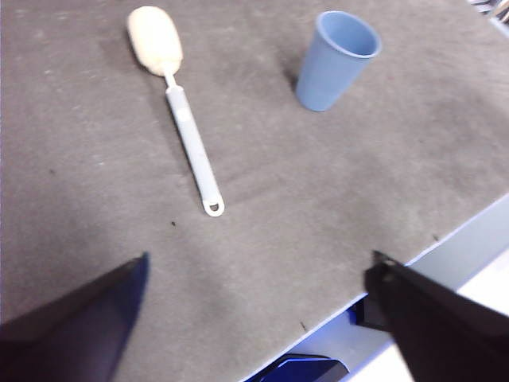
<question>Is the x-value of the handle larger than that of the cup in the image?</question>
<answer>No</answer>
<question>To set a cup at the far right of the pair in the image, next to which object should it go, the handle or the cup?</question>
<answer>The cup</answer>
